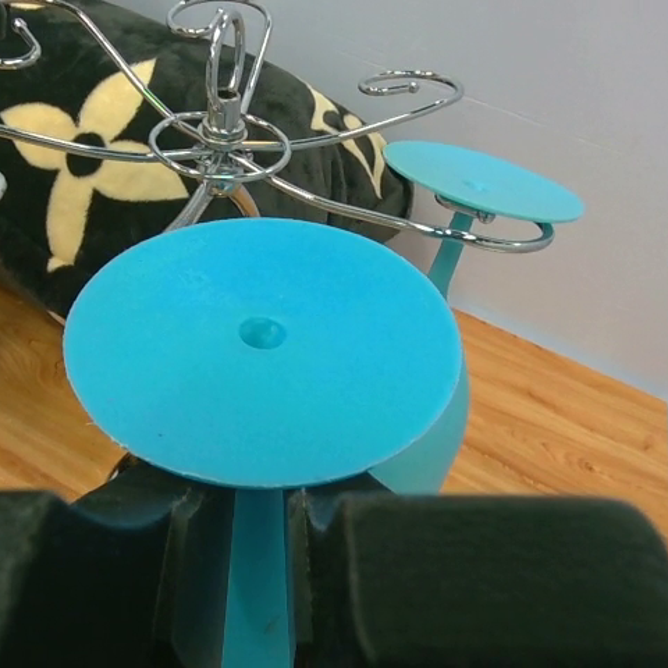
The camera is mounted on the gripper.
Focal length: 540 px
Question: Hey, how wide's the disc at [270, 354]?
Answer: Width-wise, the disc at [270, 354] comes in at 7.1 centimetres.

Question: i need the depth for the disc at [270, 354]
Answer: Along the camera's viewing axis, the disc at [270, 354] is 10.0 centimetres out.

